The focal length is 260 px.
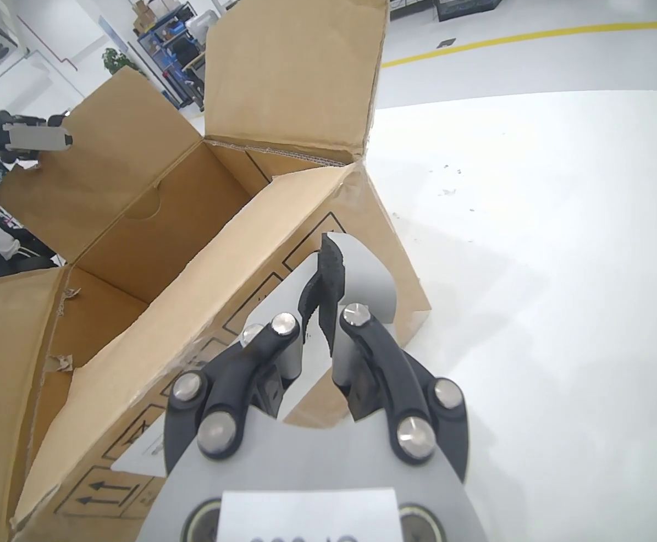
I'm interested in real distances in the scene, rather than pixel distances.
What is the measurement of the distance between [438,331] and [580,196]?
18.2 cm

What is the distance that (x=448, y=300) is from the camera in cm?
23.8

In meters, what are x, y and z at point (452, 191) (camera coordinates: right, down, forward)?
(0.139, -0.090, 0.299)

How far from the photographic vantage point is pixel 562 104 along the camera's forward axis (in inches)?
11.46

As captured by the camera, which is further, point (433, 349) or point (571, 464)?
point (433, 349)

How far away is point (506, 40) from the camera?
1.513 metres

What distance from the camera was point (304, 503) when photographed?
1.93 inches

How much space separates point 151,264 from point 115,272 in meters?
0.041

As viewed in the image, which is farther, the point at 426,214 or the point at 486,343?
the point at 426,214

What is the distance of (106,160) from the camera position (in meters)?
0.282

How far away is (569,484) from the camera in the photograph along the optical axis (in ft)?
0.484

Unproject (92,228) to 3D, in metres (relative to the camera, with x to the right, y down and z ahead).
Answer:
(-0.280, -0.049, 0.290)

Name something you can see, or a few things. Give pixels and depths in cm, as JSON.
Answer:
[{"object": "white table", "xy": [557, 194], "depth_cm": 24.0}]

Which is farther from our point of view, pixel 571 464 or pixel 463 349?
pixel 463 349

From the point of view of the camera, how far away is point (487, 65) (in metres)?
1.454

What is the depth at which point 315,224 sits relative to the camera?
125mm

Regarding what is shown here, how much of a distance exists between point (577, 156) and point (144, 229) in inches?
19.42

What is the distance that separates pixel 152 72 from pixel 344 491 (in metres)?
6.974
